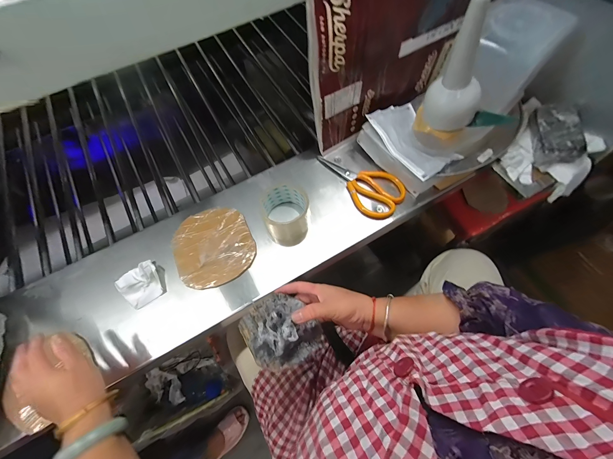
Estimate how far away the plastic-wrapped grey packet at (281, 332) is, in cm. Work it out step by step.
Opposite edges: (254, 361), (318, 322)
Actual span across the view ≈ 10.8 cm
Span in the image = √((318 - 254)² + (361 - 322)²) = 75 px
Focal length ≈ 260 px
Depth = focal length × actual span / span in the image = 260 × 10.8 / 75 = 37.4 cm
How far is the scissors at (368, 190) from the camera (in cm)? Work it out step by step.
Opposite edges: (319, 161), (401, 182)
Actual span across the view ≈ 17.5 cm
Span in the image = √((401 - 319)² + (182 - 161)²) = 85 px
Depth = focal length × actual span / span in the image = 260 × 17.5 / 85 = 53.5 cm
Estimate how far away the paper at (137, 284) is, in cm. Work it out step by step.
Opposite edges: (123, 297), (164, 270)
Actual span across the view ≈ 8.5 cm
Span in the image = √((164 - 123)² + (297 - 270)²) = 49 px
Depth = focal length × actual span / span in the image = 260 × 8.5 / 49 = 45.1 cm
